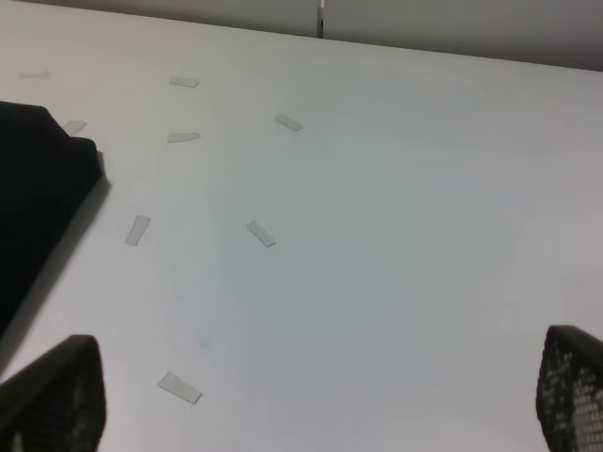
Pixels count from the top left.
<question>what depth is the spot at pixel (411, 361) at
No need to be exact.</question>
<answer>roughly 38 centimeters</answer>
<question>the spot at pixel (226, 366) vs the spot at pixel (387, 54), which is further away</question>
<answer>the spot at pixel (387, 54)</answer>
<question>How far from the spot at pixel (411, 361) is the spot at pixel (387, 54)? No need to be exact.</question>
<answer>roughly 39 centimeters</answer>
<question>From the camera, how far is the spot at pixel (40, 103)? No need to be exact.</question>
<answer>roughly 58 centimeters</answer>
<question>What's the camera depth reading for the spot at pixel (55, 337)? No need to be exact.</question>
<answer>roughly 39 centimeters</answer>
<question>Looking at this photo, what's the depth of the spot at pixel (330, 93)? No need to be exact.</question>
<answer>roughly 59 centimeters</answer>
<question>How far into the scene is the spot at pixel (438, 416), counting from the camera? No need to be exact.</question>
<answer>roughly 36 centimeters</answer>
